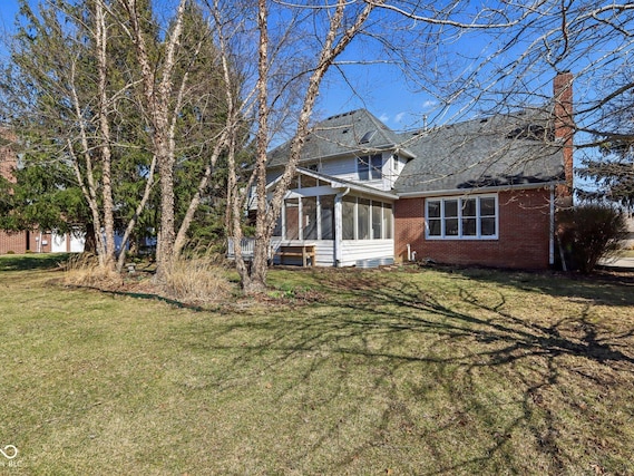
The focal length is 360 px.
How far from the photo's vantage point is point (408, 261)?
1530 cm

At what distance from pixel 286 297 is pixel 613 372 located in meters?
5.27

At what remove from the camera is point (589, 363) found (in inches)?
147

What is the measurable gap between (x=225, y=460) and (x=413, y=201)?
1415 cm

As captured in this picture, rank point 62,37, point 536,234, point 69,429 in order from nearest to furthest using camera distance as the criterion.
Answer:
point 69,429 < point 62,37 < point 536,234

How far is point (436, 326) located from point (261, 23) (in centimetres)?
679

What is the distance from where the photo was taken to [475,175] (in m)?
13.4

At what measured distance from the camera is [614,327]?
513 cm

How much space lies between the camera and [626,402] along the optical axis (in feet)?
9.53

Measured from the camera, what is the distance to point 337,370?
366cm

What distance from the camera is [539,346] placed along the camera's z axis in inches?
169

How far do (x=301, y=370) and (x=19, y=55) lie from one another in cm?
1255

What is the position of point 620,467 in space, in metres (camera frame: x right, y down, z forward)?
(1.88, 1.42, 2.16)

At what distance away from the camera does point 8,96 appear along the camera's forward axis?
1025 centimetres

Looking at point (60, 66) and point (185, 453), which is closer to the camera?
point (185, 453)

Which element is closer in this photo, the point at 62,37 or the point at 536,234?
the point at 62,37

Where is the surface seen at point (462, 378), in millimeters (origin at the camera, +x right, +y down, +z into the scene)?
(1415, 1358, 3425)

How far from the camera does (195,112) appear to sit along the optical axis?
13.9 metres

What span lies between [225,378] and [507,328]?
3968 millimetres

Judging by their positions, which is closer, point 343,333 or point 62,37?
point 343,333

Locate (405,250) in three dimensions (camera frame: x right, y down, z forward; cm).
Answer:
(387, 54, 1561)

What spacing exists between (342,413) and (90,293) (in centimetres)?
721

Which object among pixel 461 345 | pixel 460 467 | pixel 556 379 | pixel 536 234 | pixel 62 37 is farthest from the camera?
pixel 536 234
